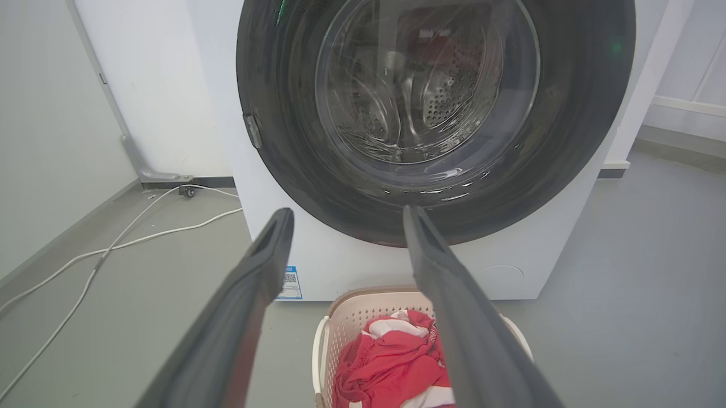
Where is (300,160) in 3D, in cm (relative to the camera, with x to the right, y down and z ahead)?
(-8.8, -5.4, 41.4)

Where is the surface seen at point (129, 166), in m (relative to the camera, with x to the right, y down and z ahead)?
(-0.899, -0.117, 1.059)

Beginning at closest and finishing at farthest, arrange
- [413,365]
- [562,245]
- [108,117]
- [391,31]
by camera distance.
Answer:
[391,31] → [413,365] → [562,245] → [108,117]

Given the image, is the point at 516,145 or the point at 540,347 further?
the point at 540,347

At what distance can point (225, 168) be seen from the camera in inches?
43.96

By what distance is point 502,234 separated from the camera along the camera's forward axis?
1.693 ft

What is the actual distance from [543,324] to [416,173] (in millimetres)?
462

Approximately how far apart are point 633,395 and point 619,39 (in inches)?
23.85

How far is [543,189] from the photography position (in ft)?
1.345

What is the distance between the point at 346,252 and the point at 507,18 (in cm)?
44.8

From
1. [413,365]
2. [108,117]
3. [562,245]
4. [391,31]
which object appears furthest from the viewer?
[108,117]

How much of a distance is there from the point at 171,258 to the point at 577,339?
107.2cm

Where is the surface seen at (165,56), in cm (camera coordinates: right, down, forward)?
(-63.9, -45.8, 89.1)

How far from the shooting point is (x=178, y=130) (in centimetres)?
103.4

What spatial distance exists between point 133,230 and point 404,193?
1000 millimetres

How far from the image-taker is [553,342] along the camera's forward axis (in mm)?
566

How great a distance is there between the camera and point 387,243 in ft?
1.582

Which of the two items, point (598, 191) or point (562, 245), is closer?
point (562, 245)

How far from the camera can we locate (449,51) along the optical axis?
1.272ft

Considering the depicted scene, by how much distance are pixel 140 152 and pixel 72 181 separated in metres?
0.279

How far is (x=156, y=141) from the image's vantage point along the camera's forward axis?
1.061 meters

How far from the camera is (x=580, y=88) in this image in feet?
1.124

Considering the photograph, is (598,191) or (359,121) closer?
(359,121)
